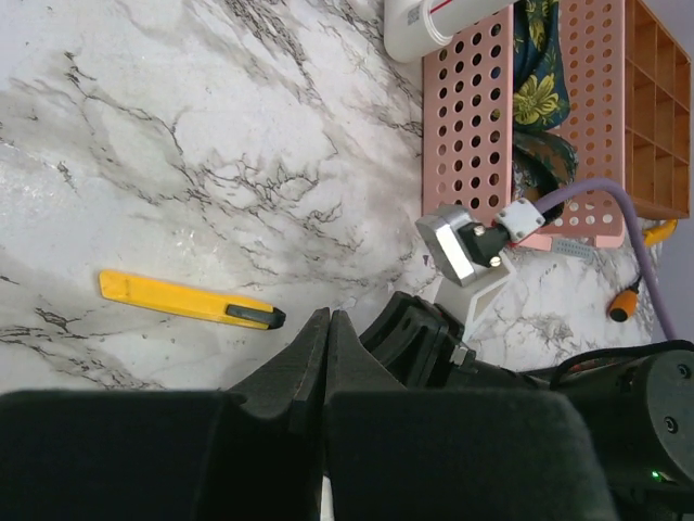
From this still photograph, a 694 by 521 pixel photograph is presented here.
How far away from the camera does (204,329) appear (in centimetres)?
23.8

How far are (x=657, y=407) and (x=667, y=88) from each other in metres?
0.644

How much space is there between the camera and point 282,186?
0.268m

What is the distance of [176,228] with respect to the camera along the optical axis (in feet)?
0.747

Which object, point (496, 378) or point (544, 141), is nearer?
point (496, 378)

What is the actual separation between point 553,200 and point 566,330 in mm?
354

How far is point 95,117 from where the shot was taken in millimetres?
203

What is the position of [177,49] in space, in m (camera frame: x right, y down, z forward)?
(-0.093, -0.116, 0.227)

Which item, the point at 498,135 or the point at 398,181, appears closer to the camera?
the point at 498,135

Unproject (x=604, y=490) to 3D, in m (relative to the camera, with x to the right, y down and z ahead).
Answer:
(0.018, 0.016, 0.030)

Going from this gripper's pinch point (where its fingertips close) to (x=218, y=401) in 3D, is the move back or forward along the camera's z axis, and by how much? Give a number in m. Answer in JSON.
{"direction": "back", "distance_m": 0.113}

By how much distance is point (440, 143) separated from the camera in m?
0.330

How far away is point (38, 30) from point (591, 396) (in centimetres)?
30.3

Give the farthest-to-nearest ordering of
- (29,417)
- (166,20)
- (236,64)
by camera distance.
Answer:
(236,64), (166,20), (29,417)

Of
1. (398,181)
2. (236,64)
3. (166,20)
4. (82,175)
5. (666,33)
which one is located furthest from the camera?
(666,33)

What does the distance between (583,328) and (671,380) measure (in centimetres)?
40.8

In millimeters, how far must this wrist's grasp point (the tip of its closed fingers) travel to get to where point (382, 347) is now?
84

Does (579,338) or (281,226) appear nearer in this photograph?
(281,226)

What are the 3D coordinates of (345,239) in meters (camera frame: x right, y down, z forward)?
(-0.004, -0.019, 0.300)

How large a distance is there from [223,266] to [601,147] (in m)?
0.382

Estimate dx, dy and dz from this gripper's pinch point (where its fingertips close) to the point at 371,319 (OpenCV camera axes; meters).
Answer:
(0.022, 0.021, 0.167)

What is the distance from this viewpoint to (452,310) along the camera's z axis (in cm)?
23.8

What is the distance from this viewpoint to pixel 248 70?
0.253 metres

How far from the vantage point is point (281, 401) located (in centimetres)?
7.3

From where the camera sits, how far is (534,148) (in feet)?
1.050

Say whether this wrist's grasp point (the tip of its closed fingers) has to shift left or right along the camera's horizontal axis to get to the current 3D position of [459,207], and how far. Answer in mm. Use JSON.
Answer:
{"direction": "right", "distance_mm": 65}

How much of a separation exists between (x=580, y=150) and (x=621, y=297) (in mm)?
281
